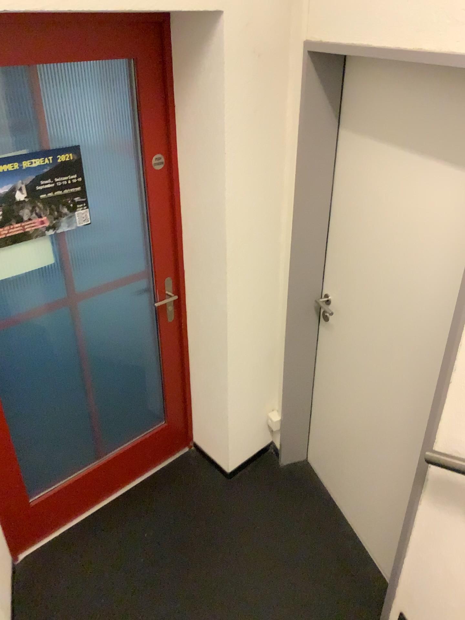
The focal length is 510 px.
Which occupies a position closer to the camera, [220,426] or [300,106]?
[300,106]

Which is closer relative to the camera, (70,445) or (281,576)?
(281,576)

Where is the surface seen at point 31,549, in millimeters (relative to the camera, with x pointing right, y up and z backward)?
(-895, -1104, -2305)

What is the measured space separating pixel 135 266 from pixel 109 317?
248 mm

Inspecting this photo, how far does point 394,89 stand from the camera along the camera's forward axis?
5.26 ft

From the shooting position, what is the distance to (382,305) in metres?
1.87

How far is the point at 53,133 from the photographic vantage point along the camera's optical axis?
1794 millimetres

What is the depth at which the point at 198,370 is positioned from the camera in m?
2.49

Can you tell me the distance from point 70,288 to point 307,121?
112cm

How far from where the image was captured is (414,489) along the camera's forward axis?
62.1 inches

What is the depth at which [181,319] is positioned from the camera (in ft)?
7.91

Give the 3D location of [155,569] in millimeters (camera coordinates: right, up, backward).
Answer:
(-332, -1153, -2232)

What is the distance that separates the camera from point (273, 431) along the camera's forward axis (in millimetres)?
2771

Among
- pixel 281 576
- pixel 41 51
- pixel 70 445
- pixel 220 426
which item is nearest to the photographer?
pixel 41 51

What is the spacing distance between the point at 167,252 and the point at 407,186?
1.08 metres

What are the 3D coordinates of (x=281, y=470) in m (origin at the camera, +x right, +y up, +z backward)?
(0.26, -0.88, -2.72)

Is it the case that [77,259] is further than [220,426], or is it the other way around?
[220,426]

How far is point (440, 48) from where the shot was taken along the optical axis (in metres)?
1.23

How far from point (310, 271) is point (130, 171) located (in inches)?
33.6

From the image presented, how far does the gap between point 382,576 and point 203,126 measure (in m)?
1.93

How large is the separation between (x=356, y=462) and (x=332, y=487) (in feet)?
1.20

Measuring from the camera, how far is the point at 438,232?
1.53 meters

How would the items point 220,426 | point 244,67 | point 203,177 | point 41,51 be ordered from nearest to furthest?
point 41,51 → point 244,67 → point 203,177 → point 220,426
